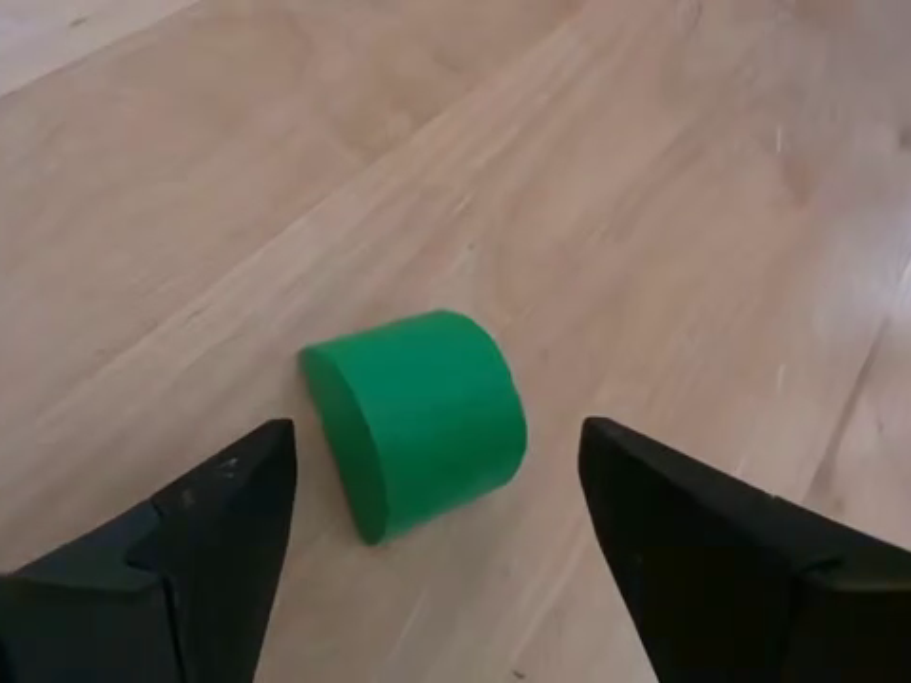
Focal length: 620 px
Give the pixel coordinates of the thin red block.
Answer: There isn't a thin red block in this view.
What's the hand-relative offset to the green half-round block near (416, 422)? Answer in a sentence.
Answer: The fingertips will meet the green half-round block near (416, 422) after a gripper-frame move of 0.003 m to the left, 0.010 m up and 0.007 m back.
